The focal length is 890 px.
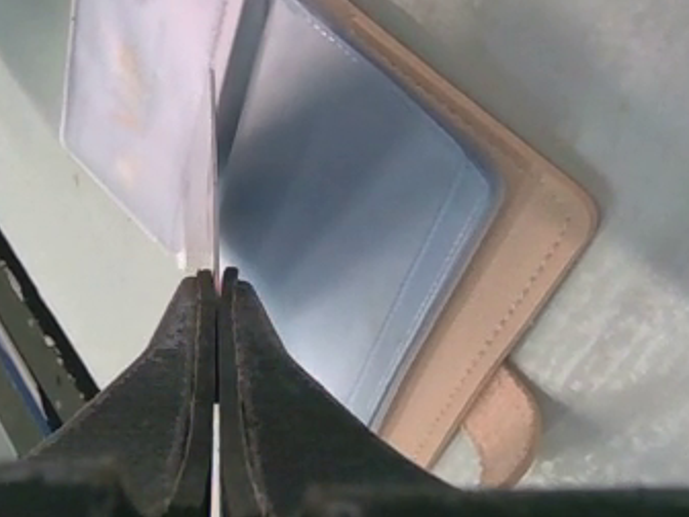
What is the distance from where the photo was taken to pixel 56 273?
346 mm

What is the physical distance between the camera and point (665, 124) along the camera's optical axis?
5.25 inches

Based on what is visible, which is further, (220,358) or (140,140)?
(140,140)

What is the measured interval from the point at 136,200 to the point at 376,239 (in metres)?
0.09

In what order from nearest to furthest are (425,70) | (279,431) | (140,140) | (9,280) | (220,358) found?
(279,431)
(220,358)
(425,70)
(140,140)
(9,280)

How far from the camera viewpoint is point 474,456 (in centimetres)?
18.9

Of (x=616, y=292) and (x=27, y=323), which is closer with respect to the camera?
(x=616, y=292)

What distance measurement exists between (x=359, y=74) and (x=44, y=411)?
0.974 feet

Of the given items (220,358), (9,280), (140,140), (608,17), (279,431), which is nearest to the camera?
(279,431)

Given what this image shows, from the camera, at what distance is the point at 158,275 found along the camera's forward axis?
0.28 metres

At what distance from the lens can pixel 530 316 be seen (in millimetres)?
163

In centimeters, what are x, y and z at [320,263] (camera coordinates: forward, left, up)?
(19.2, 0.6, -0.1)

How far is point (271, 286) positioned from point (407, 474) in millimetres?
135

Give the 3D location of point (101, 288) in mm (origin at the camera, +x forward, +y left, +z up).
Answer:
(314, 89, -11)

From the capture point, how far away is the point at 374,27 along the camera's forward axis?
167 millimetres

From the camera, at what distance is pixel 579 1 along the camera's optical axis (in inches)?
5.37

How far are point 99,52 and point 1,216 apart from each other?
0.18m

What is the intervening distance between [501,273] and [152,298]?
151 mm

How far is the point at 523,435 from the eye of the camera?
0.560ft

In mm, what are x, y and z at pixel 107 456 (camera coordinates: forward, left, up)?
(76, 21, -17)

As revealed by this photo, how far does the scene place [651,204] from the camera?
140 millimetres

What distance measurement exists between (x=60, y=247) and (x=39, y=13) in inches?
3.71
